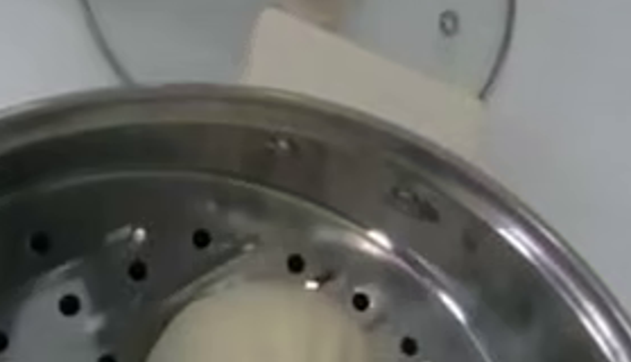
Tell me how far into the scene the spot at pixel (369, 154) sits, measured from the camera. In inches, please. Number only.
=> 10.0
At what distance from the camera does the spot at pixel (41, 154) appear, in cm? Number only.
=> 22.5
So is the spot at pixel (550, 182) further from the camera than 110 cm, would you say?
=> No
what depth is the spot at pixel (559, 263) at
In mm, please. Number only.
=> 256
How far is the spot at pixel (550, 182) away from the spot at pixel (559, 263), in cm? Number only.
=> 24.7
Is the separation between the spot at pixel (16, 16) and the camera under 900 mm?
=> Yes
